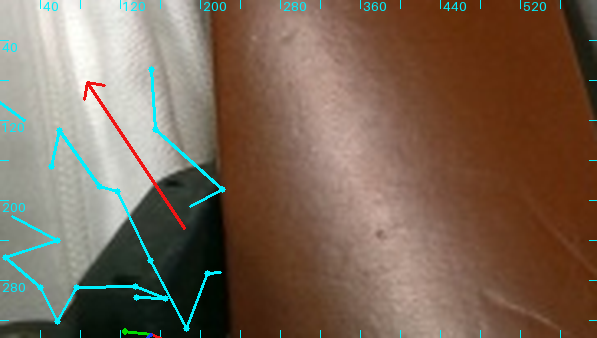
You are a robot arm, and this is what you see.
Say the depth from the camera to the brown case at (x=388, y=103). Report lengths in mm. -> 90 mm
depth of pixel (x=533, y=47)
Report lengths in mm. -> 92 mm
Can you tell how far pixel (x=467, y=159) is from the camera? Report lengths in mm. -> 86 mm
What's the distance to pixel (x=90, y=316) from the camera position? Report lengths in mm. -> 69 mm
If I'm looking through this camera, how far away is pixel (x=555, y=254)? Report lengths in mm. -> 81 mm
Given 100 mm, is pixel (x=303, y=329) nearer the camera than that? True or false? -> True
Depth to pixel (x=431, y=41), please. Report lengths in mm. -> 93 mm
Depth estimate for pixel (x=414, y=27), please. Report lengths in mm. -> 94 mm
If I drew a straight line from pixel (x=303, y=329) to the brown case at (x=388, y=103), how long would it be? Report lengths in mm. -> 30 mm
